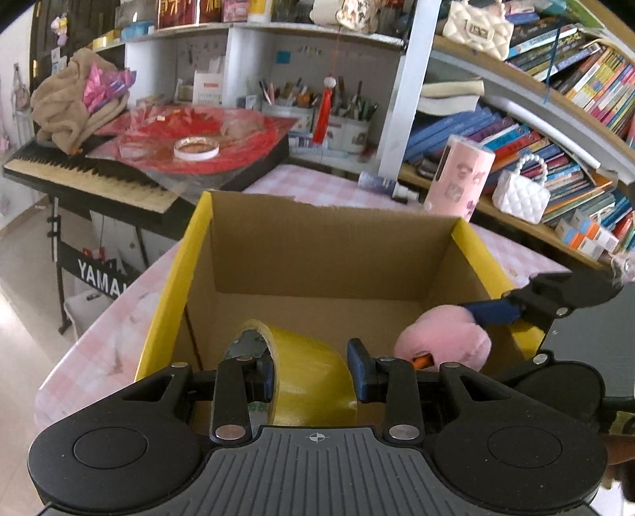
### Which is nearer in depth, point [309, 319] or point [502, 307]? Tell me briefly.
Looks like point [502, 307].

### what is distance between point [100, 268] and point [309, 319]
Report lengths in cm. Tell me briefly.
About 85.6 centimeters, straight-line.

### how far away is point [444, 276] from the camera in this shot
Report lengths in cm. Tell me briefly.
Estimated at 28.2 centimeters.

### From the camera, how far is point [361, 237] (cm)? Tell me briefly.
I'd say 26.3 centimeters.

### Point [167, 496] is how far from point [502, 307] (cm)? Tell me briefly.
Approximately 20.3 centimeters.

